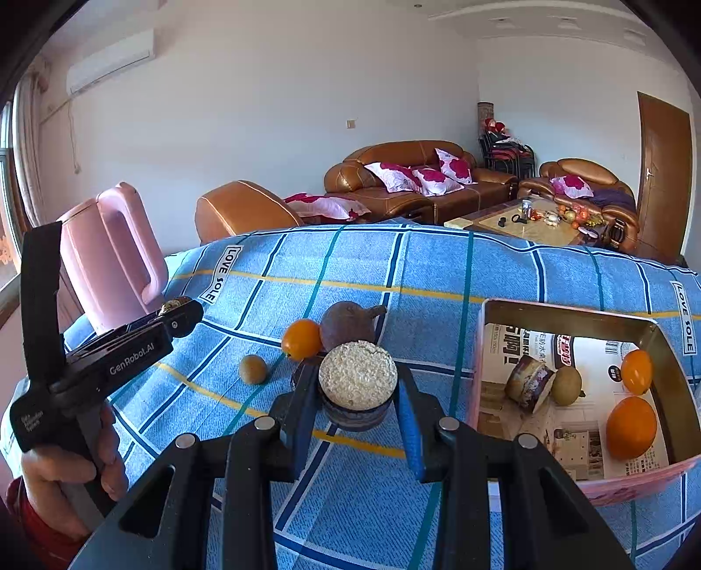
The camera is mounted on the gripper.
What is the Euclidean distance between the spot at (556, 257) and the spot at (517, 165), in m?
3.5 meters.

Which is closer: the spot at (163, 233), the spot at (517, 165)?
The spot at (163, 233).

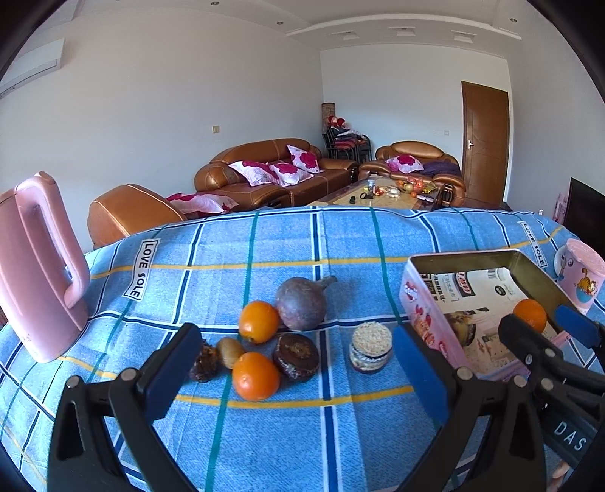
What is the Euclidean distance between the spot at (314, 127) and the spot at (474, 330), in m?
4.2 meters.

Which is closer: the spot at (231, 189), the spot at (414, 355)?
The spot at (414, 355).

